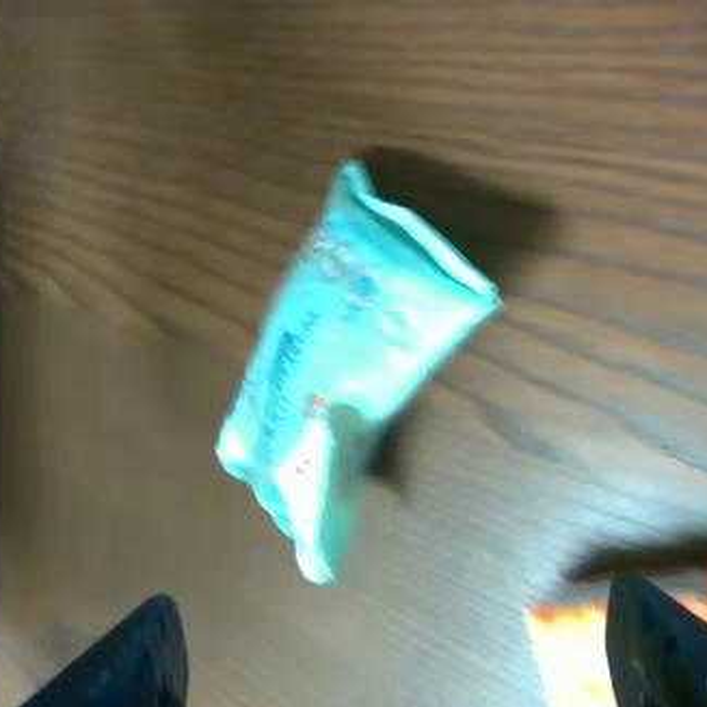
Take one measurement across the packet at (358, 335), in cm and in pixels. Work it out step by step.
Physical size ≈ 10.5 cm
Opposite edges: (260, 500), (426, 224)
Size in the image = √((426 − 260)² + (500 − 224)²) = 322 px
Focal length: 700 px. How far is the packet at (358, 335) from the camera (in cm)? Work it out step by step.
Distance from the camera = focal length × physical size ÷ size in the image = 700 × 10.5 ÷ 322 = 22.8 cm
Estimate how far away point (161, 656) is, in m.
0.09
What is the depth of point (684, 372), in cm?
19.3
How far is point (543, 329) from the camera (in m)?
0.21
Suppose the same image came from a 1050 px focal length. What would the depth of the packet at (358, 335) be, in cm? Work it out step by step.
Distance from the camera = focal length × physical size ÷ size in the image = 1050 × 10.5 ÷ 322 = 34.2 cm
